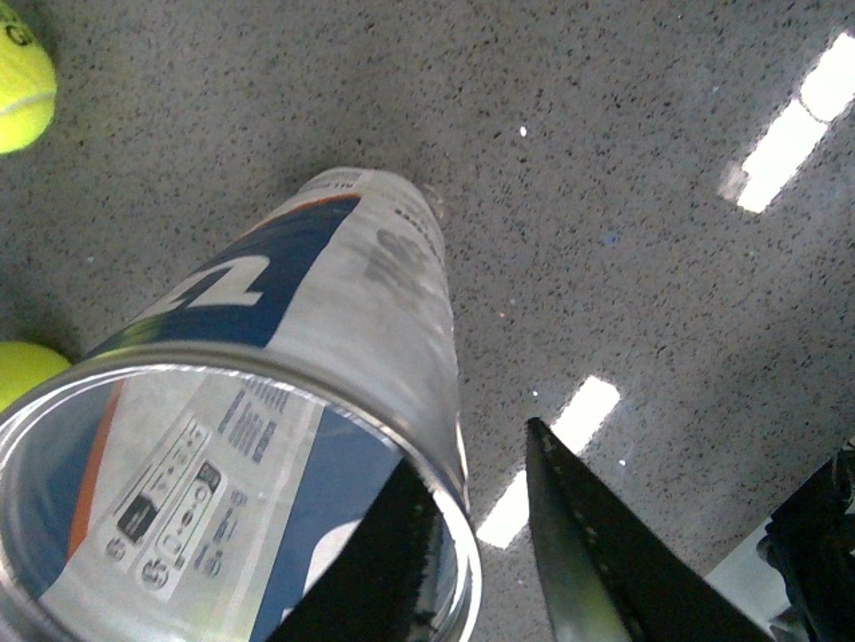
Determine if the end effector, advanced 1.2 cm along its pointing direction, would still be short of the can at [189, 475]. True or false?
True.

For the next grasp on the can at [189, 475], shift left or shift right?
left

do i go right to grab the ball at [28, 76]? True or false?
False.

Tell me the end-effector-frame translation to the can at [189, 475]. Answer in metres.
0.073 to the left / 0.036 down / 0.026 forward

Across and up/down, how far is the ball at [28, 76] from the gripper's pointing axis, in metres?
0.174 to the left / 0.050 up

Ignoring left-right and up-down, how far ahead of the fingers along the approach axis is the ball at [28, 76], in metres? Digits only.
0.166

